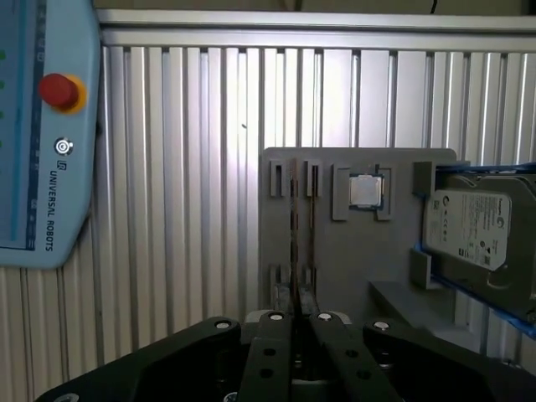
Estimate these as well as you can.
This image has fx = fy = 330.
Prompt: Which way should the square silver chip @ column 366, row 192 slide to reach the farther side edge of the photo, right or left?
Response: Left.

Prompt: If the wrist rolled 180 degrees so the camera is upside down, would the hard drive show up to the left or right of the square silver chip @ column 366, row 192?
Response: Left.

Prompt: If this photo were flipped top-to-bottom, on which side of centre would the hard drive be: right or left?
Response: Right.

